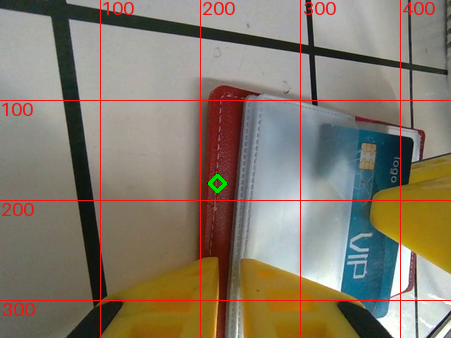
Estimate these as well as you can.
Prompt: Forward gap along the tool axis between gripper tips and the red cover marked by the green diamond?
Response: approx. 0.011 metres

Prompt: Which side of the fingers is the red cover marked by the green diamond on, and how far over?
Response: left by 0.004 metres

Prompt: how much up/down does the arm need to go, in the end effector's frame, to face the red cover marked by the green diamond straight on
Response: up by 0.028 metres

